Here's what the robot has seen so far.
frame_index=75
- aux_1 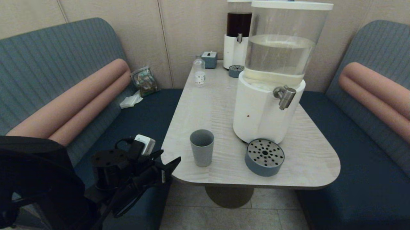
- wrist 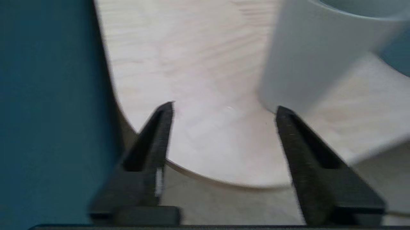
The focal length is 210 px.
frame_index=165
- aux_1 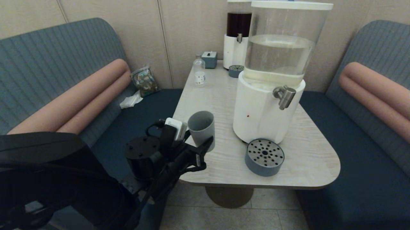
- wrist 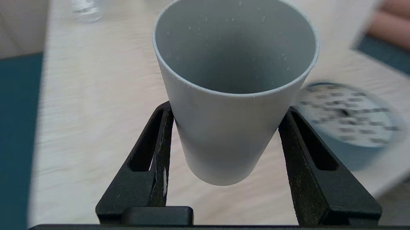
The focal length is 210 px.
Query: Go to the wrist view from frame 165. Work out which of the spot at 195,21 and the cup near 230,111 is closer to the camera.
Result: cup near 230,111
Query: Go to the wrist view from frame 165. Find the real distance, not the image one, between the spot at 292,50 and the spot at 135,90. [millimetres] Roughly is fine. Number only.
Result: 321
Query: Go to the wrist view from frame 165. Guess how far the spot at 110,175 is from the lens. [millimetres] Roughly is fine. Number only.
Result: 252
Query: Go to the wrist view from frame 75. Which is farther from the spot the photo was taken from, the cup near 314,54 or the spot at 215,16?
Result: spot at 215,16
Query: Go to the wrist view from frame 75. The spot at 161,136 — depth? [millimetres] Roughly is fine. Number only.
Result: 102
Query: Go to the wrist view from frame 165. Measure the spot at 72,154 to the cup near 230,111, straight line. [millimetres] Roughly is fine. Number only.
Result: 269
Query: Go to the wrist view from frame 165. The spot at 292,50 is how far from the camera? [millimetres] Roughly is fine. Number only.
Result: 105
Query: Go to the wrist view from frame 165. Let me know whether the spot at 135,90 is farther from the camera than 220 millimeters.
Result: Yep
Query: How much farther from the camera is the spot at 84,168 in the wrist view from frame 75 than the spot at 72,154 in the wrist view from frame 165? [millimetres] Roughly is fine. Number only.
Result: 193
